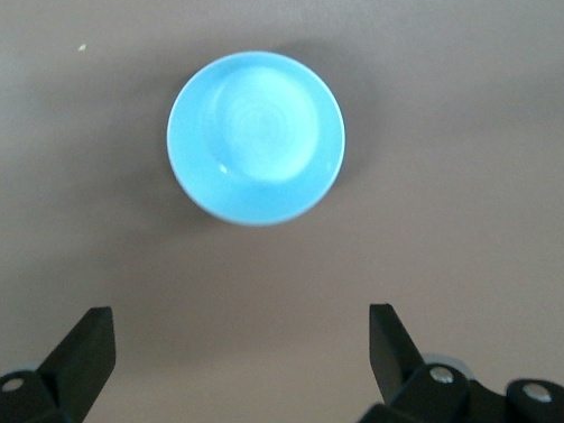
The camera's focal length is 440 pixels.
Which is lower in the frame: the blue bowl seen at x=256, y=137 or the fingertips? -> the fingertips
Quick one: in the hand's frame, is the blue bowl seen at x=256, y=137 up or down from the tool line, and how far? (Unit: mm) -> 53 millimeters up
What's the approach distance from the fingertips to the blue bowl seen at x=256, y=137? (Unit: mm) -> around 183 millimeters
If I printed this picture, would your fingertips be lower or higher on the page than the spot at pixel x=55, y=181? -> lower
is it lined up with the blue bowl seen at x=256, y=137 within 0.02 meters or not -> nope
